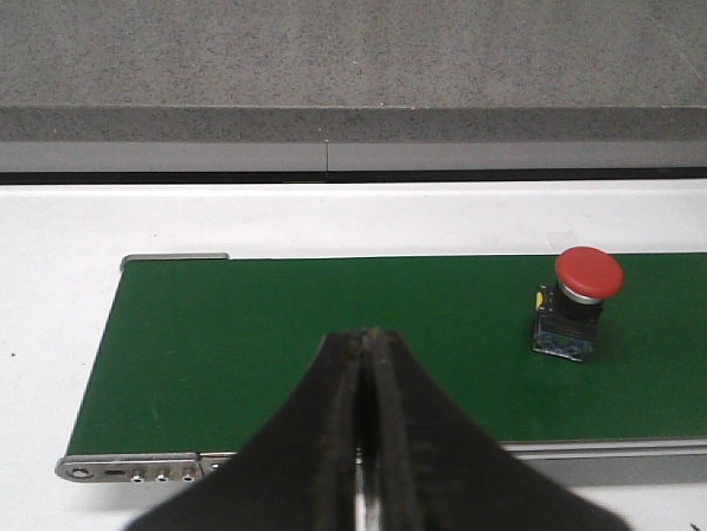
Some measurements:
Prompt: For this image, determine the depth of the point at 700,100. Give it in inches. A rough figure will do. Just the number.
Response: 21

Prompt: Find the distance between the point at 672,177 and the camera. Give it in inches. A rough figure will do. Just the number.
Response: 24

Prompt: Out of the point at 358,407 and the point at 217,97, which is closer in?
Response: point at 358,407

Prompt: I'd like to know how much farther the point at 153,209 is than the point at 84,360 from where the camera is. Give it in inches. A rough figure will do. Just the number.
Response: 4

